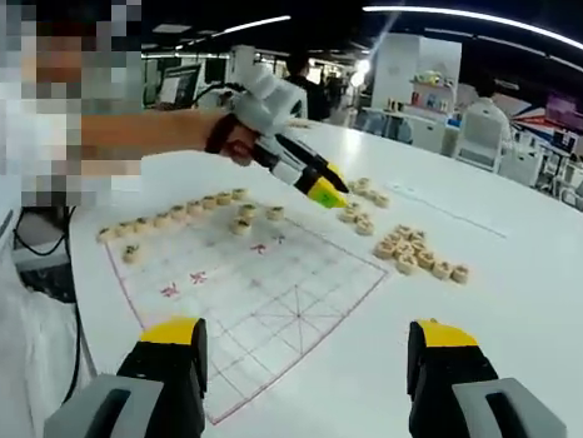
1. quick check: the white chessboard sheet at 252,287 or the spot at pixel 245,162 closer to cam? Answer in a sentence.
For the white chessboard sheet at 252,287 versus the spot at pixel 245,162, closer to the camera is the white chessboard sheet at 252,287.
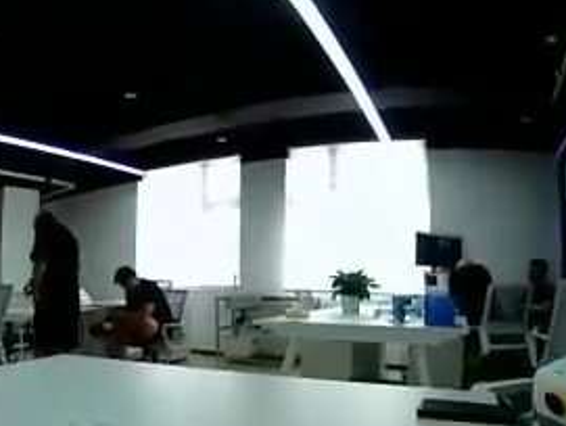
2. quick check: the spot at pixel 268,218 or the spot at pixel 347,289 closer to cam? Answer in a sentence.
For the spot at pixel 268,218 versus the spot at pixel 347,289, closer to the camera is the spot at pixel 347,289.
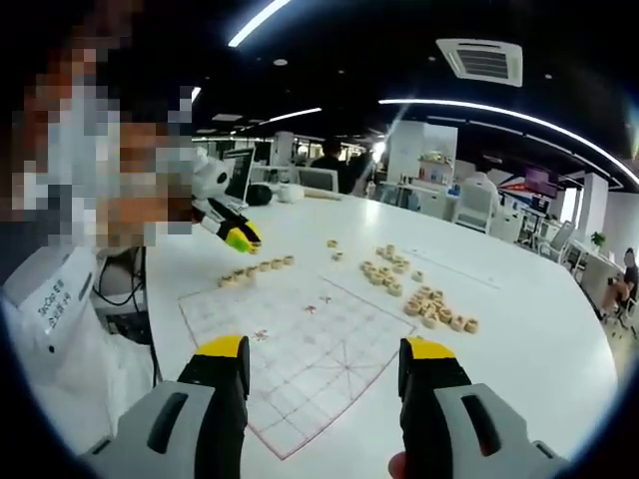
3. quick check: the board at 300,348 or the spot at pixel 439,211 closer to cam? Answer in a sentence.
For the board at 300,348 versus the spot at pixel 439,211, closer to the camera is the board at 300,348.
